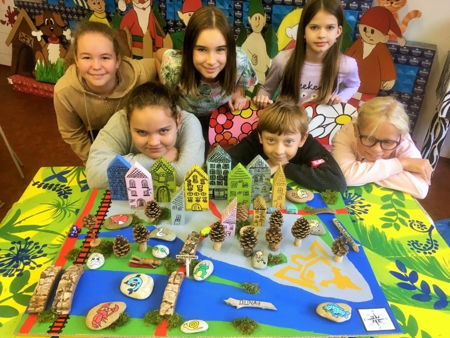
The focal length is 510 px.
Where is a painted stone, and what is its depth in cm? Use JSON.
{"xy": [104, 315], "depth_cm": 119.0}
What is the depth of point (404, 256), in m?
1.431
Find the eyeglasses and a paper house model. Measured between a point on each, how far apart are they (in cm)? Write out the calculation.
Eyeglasses: pixel (381, 141), depth ≈ 162.8 cm
Paper house model: pixel (218, 173), depth ≈ 148.8 cm
Offset across the image ≈ 52.7 cm
Depth offset = 162.8 - 148.8 = 14.0 cm
Straight-line distance = √(offset across the image² + depth offset²) = √(52.7² + 14.0²) = 54.5 cm
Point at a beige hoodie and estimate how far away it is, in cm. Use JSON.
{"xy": [93, 105], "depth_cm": 185.9}
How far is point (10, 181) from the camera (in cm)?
257.0
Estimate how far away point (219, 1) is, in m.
2.553
